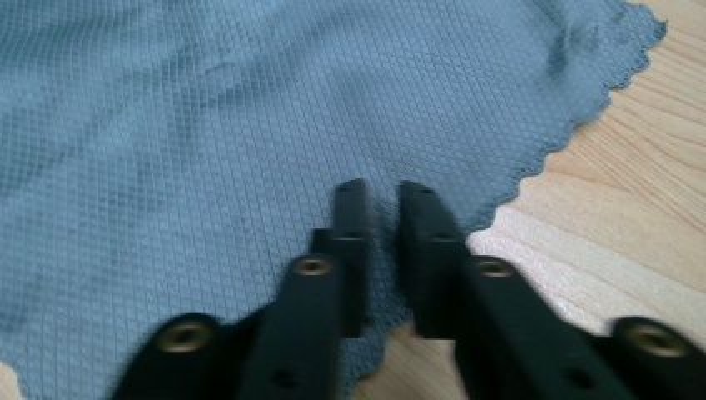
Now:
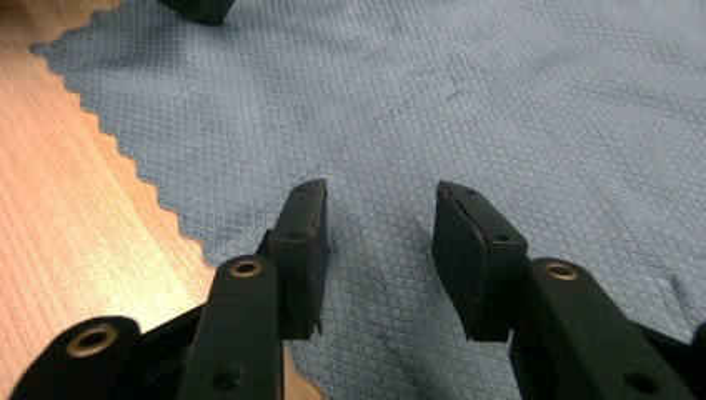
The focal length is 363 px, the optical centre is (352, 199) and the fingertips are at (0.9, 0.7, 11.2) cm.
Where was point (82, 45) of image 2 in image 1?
out of view
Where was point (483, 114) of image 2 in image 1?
[239, 87]
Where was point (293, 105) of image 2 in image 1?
[42, 87]
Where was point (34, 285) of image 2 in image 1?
out of view
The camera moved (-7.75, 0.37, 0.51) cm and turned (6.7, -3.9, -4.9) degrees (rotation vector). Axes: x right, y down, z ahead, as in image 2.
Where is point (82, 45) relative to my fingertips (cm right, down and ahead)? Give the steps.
Same point in image 1: out of view, so can't triangulate
Depth ≈ 14.8 cm
Right of the camera = (x - centre x) × depth / focal length = (82 - 352) × 14.8 / 363 = -11.0 cm
Down from the camera = (y - centre y) × depth / focal length = (45 - 199) × 14.8 / 363 = -6.3 cm
Offset = (right, down, depth) - fingertips = (-11.0, -6.3, 14.8) - (0.9, 0.7, 11.2) = (-11.9, -7.0, 3.6) cm
Between the fingers? no
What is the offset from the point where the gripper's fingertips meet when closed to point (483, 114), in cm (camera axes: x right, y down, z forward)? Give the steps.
Same point in image 1: (239, 87)
Lens distortion: small
With the camera's turn undone = (239, 87) rotated by (-6.7, 3.9, 4.9) degrees = (276, 126)
Shift in x = 276 - 483 = -207 px
Pixels from centre = 276 - 352 = -76 px
Depth = (focal length × move right - pixels from centre × move ahead) / shift = (363 × (-7.75) - (-76) × 0.51) / (-207) = (-2813.25 - (-38.76)) / (-207) = -2774.49 / (-207) = 13.4 cm
Right of the camera = (x - centre x) × depth / focal length = (483 - 352) × 13.4 / 363 = 4.8 cm
Down from the camera = (y - centre y) × depth / focal length = (114 - 199) × 13.4 / 363 = -3.1 cm
Offset = (right, down, depth) - fingertips = (4.8, -3.1, 13.4) - (0.9, 0.7, 11.2) = (3.9, -3.8, 2.2) cm
Between the fingers? no
